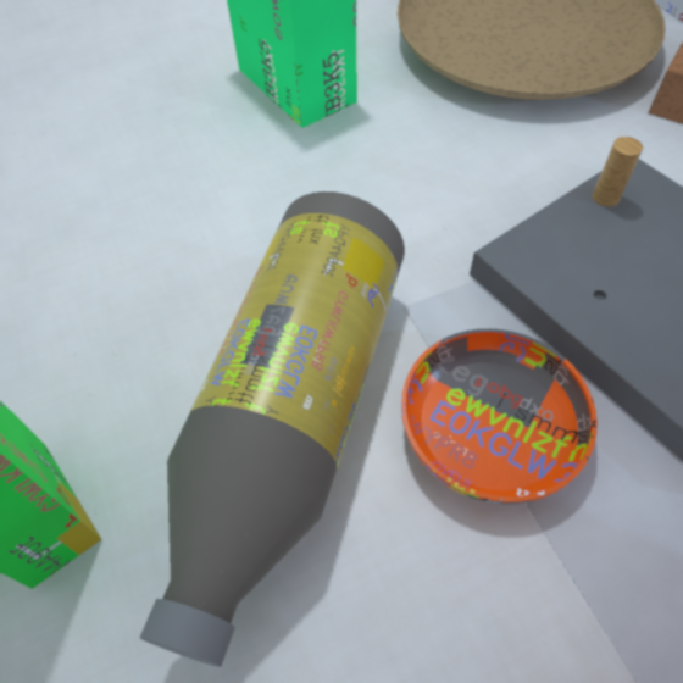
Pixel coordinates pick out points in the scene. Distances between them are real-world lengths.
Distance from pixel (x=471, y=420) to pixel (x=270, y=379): 4 in
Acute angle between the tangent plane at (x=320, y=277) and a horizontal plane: 10 deg
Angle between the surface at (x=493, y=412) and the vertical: 90 deg
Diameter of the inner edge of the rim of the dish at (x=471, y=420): 3 in
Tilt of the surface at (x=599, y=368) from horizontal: 89 deg
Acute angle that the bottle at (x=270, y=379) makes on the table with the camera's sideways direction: 73 deg
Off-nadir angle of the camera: 34 deg
